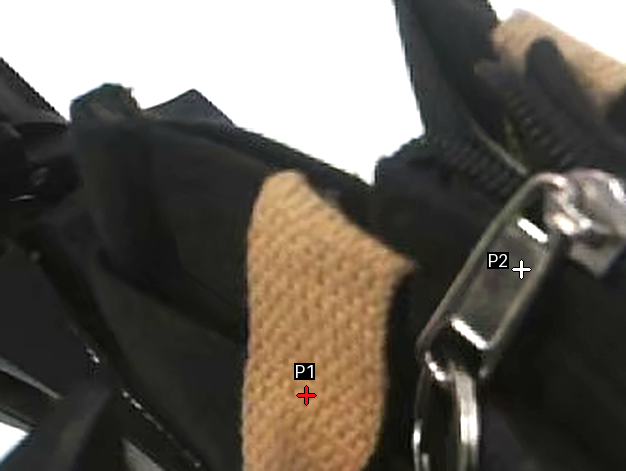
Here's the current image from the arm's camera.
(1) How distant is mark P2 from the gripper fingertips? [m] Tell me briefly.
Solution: 0.040 metres away.
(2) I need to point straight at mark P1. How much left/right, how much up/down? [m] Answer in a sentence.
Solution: Shift 0.003 metres right and 0.001 metres up.
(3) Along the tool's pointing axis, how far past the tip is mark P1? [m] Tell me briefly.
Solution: 0.013 metres forward.
